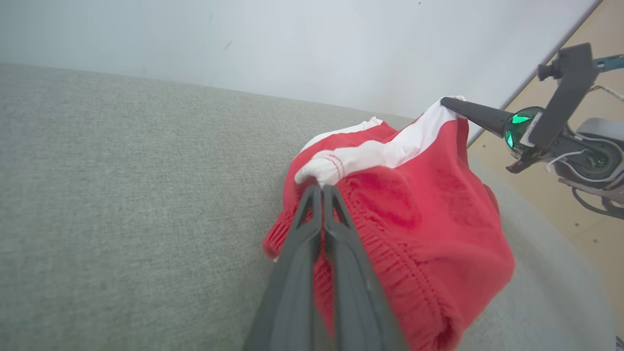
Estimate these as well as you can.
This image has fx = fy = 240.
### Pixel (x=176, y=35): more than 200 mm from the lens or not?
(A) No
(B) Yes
(B) Yes

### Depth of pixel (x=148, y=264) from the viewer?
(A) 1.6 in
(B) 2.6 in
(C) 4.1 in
(C) 4.1 in

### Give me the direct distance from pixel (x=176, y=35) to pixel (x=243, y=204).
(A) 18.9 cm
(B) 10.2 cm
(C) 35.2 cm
(C) 35.2 cm

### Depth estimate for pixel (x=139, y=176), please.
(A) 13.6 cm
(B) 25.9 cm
(A) 13.6 cm

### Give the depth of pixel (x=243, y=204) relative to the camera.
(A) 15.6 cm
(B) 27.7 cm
(A) 15.6 cm

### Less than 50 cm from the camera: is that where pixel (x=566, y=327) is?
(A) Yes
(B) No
(A) Yes

